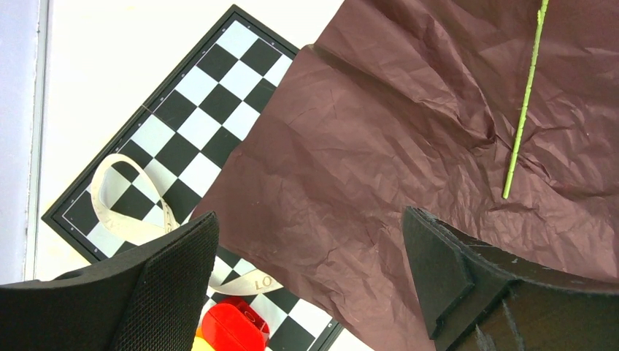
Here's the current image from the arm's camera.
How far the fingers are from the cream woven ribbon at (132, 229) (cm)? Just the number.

25.7

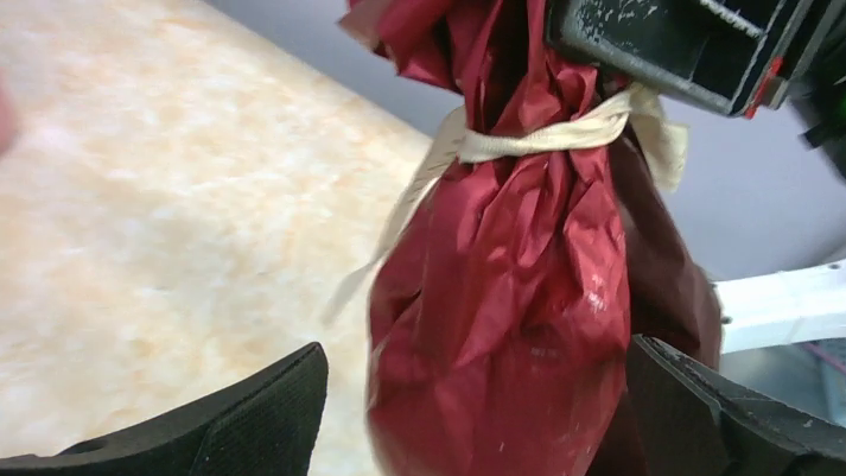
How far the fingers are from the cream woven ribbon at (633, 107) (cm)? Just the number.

8.6

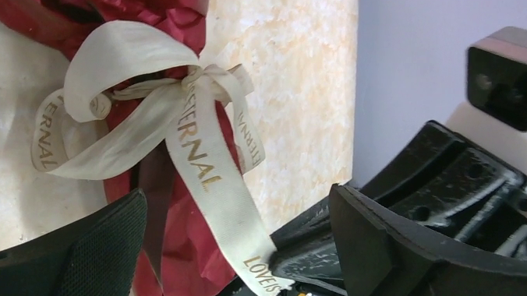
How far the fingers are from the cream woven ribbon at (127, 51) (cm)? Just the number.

7.7

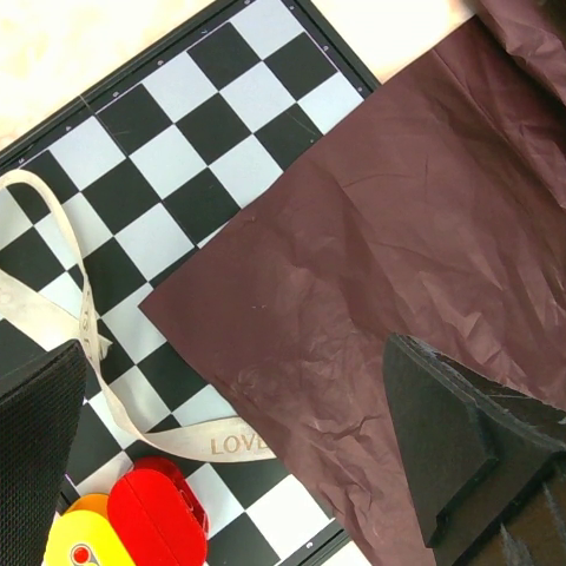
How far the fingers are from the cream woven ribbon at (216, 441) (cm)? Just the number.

16.5

